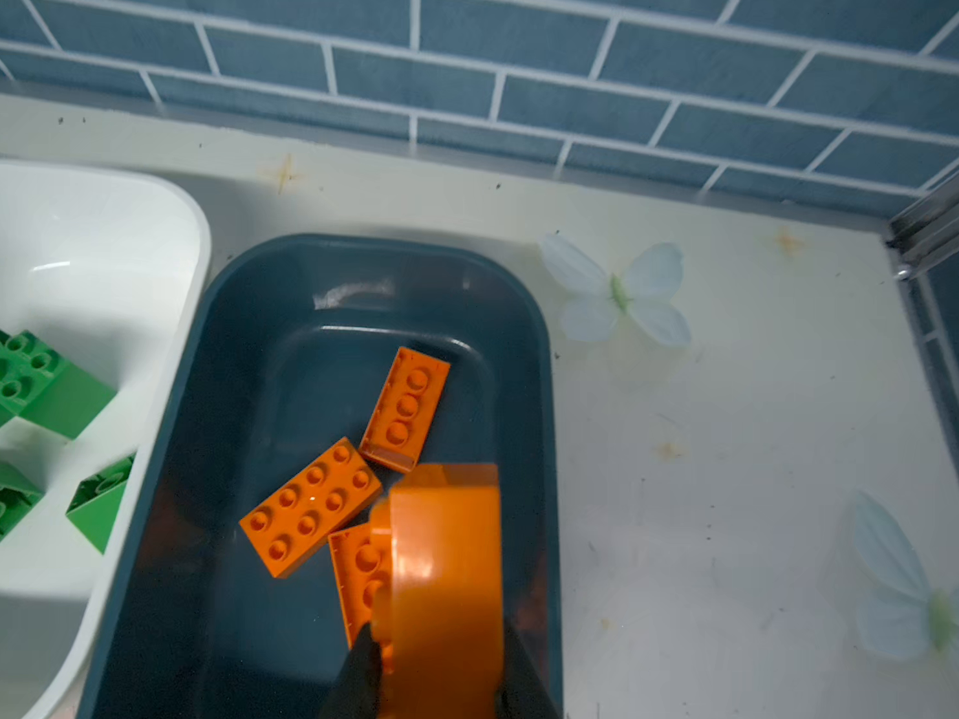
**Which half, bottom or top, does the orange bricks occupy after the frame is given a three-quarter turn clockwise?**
bottom

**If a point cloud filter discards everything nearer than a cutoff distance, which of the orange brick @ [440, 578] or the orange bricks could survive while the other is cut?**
the orange bricks

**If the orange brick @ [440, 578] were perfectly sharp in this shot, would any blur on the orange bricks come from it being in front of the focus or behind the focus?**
behind the focus

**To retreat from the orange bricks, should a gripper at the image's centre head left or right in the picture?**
right

